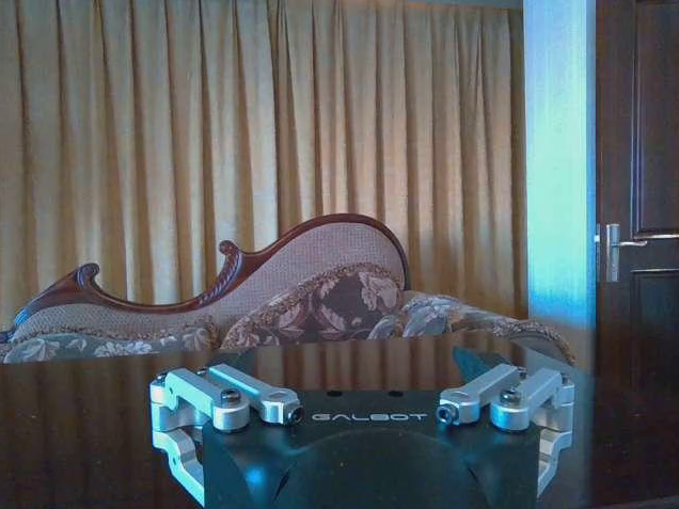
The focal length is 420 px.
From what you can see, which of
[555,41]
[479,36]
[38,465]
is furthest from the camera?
[479,36]

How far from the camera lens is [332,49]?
2.42m

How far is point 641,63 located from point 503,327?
135.4 cm

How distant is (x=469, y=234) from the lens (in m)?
2.61

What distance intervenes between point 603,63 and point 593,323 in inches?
42.16

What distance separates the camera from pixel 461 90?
2.58 meters

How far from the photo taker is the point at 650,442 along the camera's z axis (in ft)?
1.15

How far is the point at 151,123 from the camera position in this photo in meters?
2.21

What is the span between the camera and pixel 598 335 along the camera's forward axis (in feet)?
5.73

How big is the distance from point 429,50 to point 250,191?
138.6 cm

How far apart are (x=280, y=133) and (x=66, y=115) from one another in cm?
110.0

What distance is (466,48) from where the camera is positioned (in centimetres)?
258.3

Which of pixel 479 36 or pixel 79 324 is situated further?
pixel 479 36

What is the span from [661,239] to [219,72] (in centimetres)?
225.0

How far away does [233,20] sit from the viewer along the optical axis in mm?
2277

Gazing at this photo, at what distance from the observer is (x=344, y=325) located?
1.58 m

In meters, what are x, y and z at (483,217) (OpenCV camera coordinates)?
(0.903, -0.235, 2.634)

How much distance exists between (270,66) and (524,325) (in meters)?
1.94

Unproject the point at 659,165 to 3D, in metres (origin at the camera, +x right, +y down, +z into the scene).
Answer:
(1.288, -0.357, 1.685)

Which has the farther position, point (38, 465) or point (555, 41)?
point (555, 41)

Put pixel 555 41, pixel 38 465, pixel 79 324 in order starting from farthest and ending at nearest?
pixel 555 41 > pixel 79 324 > pixel 38 465

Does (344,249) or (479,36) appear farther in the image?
(479,36)

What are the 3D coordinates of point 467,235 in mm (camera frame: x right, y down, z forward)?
(793, -120, 2606)
